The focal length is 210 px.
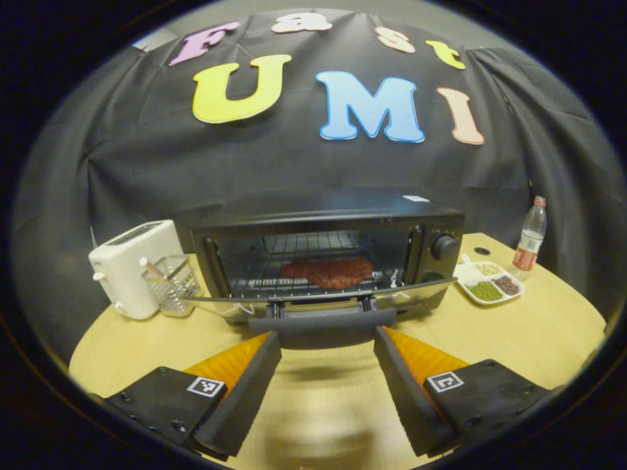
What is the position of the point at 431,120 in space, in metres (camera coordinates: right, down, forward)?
(0.415, -0.470, 0.552)

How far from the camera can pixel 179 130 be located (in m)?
0.493

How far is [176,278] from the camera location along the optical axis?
33.7 cm

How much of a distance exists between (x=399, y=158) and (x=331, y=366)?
2.118ft

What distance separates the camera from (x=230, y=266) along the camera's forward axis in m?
0.294

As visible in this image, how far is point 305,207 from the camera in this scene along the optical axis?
0.271 metres

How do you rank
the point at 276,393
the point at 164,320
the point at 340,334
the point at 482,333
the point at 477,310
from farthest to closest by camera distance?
the point at 164,320 → the point at 477,310 → the point at 482,333 → the point at 276,393 → the point at 340,334

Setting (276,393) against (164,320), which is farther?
(164,320)

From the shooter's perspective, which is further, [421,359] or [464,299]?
[464,299]

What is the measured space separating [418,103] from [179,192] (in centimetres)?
88.8

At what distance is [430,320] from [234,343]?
1.079ft

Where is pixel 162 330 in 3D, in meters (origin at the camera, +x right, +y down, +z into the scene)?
(-0.295, 0.207, 0.285)

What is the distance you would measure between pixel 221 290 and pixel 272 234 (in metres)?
0.132

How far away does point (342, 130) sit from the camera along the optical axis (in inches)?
21.78

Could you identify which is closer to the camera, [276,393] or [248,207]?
[276,393]

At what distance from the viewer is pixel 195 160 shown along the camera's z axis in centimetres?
53.3

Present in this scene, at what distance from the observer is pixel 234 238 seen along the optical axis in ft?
0.771

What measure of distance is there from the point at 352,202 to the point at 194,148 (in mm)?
548

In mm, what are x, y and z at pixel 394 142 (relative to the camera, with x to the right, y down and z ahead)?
(256, -336, 570)

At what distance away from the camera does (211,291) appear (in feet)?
0.886

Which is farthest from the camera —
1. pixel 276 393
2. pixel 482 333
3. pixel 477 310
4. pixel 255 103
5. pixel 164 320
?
pixel 255 103

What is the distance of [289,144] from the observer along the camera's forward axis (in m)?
0.555

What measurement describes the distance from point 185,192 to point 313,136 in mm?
438
